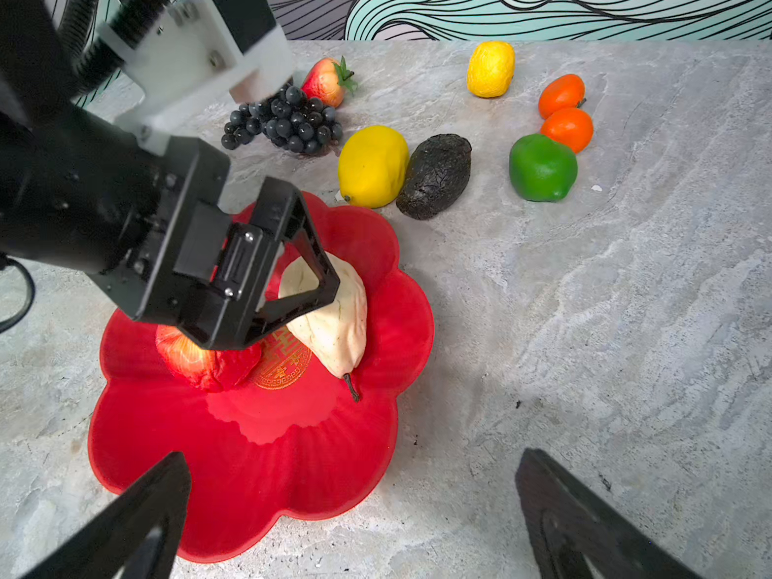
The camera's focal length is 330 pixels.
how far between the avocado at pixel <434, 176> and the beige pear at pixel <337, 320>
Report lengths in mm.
around 154 mm

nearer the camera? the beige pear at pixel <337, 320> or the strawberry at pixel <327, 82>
the beige pear

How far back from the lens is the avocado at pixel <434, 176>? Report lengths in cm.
around 29.5 cm

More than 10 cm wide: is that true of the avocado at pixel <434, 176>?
no

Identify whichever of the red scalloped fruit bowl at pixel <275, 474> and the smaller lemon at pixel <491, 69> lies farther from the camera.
the smaller lemon

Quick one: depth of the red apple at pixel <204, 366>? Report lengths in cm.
around 22.6 cm

